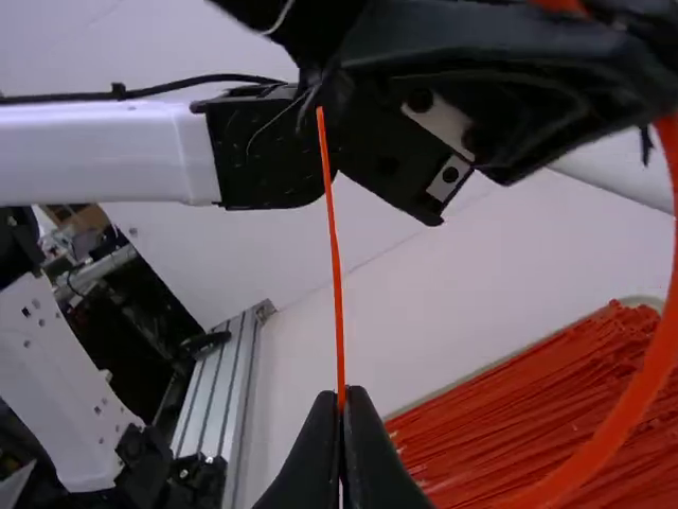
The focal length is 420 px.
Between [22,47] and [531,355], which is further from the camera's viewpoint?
[22,47]

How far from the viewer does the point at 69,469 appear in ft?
1.153

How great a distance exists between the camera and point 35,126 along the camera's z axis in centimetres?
21.8

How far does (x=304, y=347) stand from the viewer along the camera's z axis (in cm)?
72.5

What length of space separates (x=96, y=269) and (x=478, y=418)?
181.2 centimetres

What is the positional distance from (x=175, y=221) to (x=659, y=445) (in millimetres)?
763

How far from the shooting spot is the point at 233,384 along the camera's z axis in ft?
2.199

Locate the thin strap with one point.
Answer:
(336, 266)

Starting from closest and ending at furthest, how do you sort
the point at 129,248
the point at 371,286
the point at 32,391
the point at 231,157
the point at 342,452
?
the point at 342,452
the point at 231,157
the point at 32,391
the point at 371,286
the point at 129,248

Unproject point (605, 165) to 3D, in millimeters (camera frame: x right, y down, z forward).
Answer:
(429, -151, 666)

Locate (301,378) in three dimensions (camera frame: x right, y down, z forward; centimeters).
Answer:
(-6.2, 18.8, 65.9)

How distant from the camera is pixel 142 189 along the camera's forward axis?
0.741 ft

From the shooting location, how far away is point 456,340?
557 millimetres

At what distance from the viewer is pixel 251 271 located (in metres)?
0.844

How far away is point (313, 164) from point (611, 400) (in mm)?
362

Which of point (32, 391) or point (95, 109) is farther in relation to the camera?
point (32, 391)

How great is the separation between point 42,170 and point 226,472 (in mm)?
425

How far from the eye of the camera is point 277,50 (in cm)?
69.0
